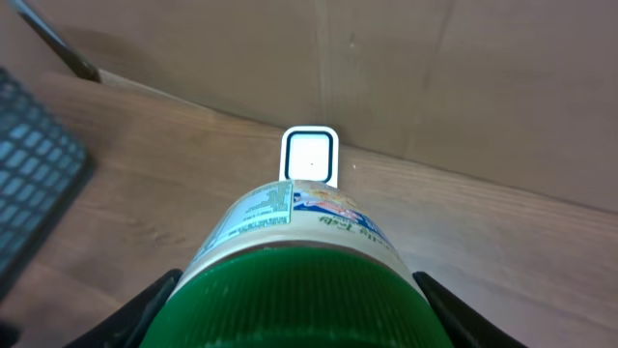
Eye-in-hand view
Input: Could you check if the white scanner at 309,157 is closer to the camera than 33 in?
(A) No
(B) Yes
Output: (B)
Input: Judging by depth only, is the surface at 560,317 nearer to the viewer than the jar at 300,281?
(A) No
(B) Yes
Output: (A)
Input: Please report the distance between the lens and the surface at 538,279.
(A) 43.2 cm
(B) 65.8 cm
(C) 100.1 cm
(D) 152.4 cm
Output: (A)
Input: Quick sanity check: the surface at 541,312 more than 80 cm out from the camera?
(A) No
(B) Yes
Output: (A)
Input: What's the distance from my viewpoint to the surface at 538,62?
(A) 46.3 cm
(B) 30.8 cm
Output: (B)
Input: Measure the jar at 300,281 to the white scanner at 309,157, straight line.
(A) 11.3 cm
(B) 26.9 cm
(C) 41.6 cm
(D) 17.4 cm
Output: (C)
